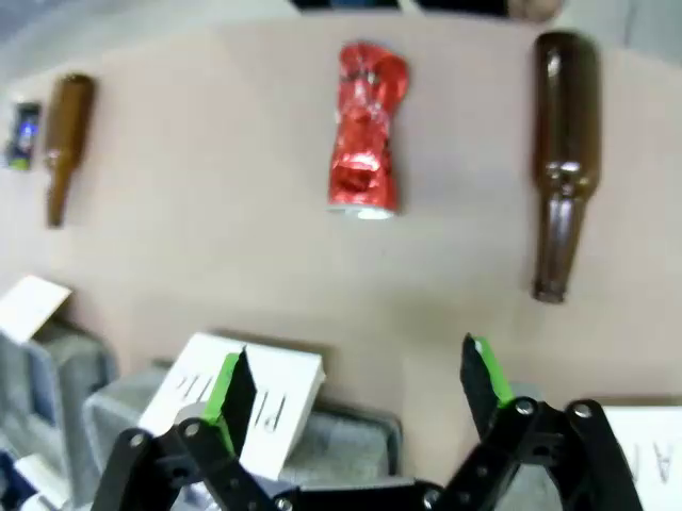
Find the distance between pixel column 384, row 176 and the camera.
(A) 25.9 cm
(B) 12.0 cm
(A) 25.9 cm

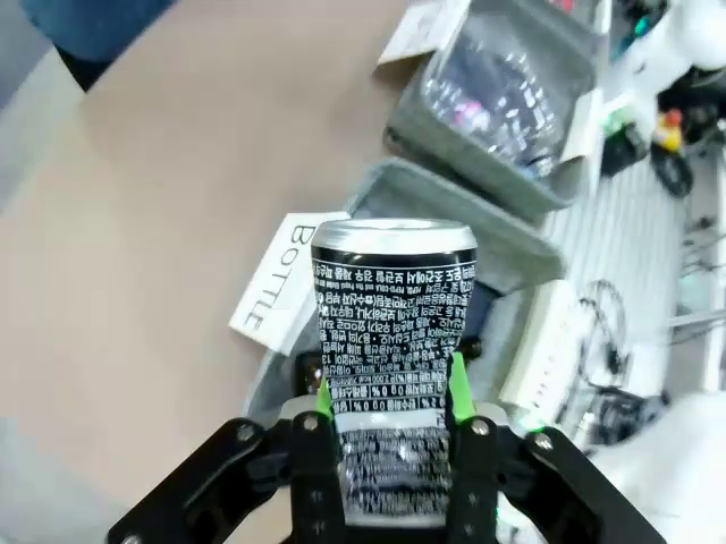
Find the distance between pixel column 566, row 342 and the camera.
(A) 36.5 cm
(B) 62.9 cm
(A) 36.5 cm

